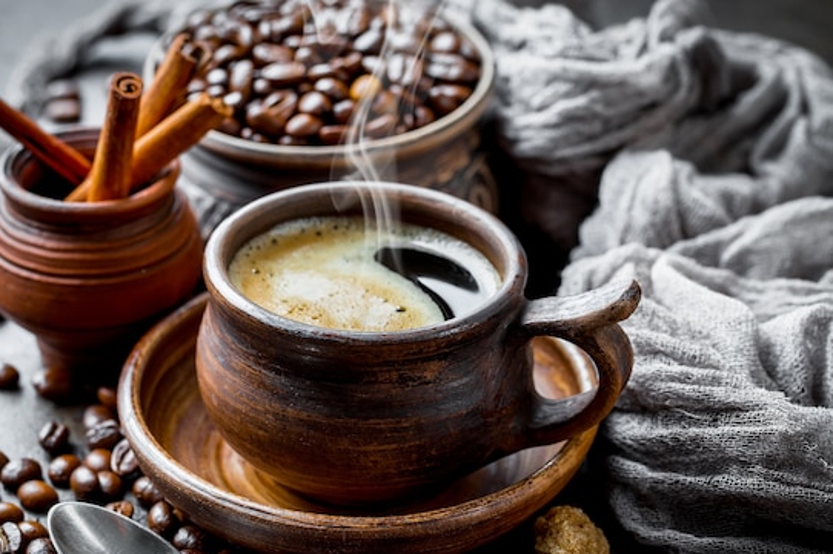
Query: Estimate the brown clay mug's real width, not how big it looks in the image.
a) 5.9 centimetres b) 3.8 centimetres c) 8.9 centimetres
Result: c)
